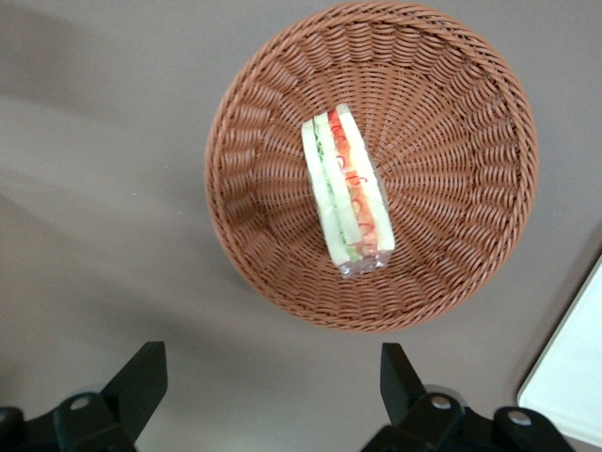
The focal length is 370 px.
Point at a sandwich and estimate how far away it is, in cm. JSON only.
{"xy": [345, 198], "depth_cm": 28.5}
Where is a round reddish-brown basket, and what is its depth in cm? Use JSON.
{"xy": [273, 273], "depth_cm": 36.8}
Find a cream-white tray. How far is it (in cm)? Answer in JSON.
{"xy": [574, 367], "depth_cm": 41.6}
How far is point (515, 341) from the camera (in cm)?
41.5
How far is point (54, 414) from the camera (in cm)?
10.1
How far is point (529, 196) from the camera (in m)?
0.316
